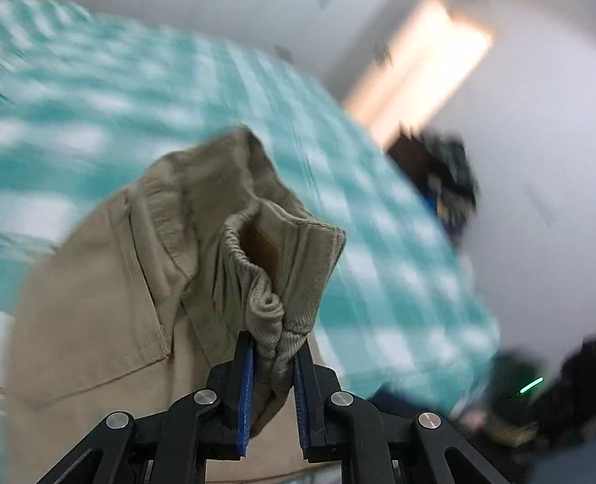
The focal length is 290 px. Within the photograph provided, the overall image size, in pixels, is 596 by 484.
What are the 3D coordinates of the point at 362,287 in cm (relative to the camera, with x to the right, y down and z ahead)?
(11.1, 7.5, 48.2)

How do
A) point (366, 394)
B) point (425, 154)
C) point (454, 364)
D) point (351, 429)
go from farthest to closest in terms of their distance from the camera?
point (425, 154) > point (454, 364) > point (366, 394) > point (351, 429)

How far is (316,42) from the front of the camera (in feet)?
6.364

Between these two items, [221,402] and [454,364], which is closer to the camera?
[221,402]

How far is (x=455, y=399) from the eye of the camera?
0.392 meters

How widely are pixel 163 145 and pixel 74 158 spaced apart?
16.1cm

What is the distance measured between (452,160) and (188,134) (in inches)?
80.45

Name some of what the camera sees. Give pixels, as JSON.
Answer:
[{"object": "bunched elastic waistband", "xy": [270, 305]}]

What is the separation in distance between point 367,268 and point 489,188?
183.4 centimetres

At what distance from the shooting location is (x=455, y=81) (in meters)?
2.073

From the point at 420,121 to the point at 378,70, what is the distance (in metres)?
0.617

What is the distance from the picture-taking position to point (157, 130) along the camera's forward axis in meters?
0.465

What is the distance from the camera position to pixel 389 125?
9.443ft

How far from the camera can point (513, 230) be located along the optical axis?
155.3 centimetres

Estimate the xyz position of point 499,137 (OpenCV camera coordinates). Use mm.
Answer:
(1544, -822, 1695)

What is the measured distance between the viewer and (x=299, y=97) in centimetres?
110.1

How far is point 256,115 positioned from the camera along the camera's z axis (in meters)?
0.731

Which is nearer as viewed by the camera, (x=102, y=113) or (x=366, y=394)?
(x=366, y=394)
